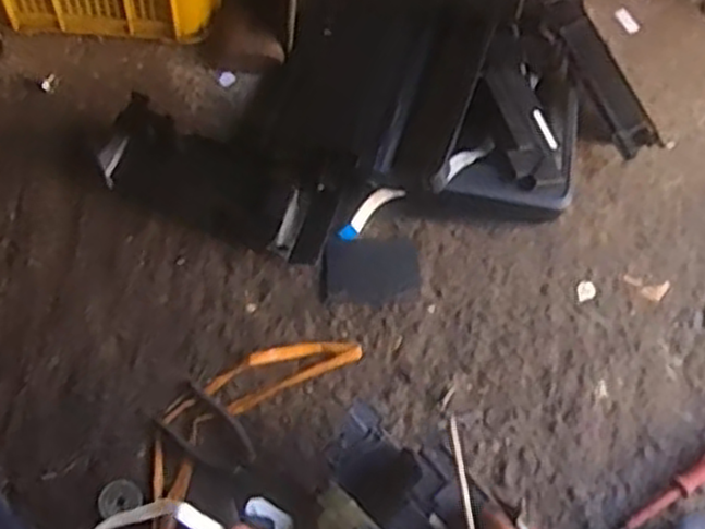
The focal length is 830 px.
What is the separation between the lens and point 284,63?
1171 mm

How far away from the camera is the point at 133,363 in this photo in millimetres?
1020

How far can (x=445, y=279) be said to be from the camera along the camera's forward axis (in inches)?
43.01

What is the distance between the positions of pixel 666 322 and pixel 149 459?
669 millimetres

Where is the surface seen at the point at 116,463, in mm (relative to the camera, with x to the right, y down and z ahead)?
(-287, 241, 977)

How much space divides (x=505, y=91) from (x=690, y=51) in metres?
0.315

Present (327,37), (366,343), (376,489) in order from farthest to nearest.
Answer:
(327,37) → (366,343) → (376,489)

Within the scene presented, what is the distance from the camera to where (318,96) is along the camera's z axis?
1.166 m

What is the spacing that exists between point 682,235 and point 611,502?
0.369 m

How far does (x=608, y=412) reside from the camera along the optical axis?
3.450 feet

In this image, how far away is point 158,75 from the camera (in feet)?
3.856

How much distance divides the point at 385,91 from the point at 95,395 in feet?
1.799

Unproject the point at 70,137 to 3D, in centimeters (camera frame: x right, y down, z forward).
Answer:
(-38.3, -17.2, 109.3)

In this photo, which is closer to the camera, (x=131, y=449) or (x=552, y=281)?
(x=131, y=449)

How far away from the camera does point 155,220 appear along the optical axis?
3.545 feet

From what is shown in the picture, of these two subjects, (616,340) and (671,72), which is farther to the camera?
(671,72)

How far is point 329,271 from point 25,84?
52.2cm

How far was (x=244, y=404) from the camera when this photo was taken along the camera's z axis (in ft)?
3.313

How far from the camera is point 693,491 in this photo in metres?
1.002

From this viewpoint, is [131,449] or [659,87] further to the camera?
[659,87]

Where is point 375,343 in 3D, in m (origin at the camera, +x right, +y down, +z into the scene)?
(0.027, 0.099, 1.051)

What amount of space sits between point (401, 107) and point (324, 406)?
39.9 centimetres

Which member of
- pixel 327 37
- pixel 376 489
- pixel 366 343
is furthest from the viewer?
pixel 327 37
